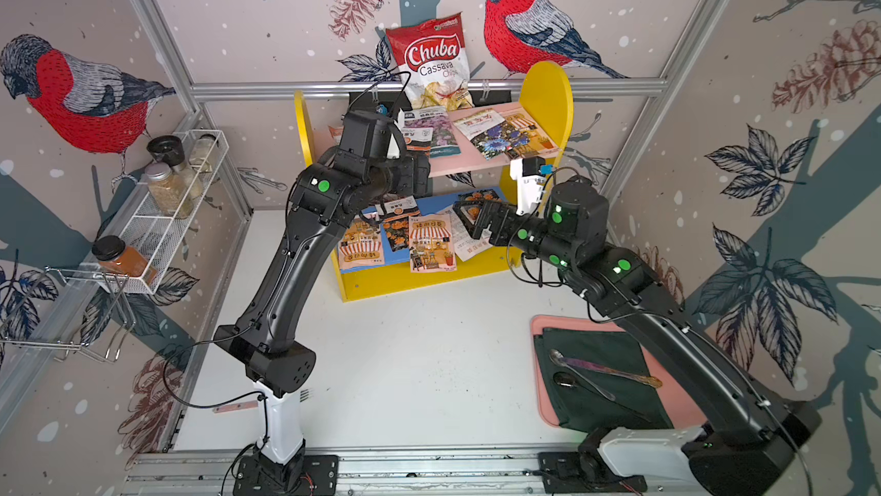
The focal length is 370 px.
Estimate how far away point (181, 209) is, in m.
0.760
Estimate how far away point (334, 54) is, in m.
0.917
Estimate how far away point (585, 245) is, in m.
0.489
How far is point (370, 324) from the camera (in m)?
0.967
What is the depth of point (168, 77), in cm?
89.9
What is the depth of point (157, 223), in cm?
77.7
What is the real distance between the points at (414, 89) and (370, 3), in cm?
20.6
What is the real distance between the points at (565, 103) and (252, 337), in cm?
67.0
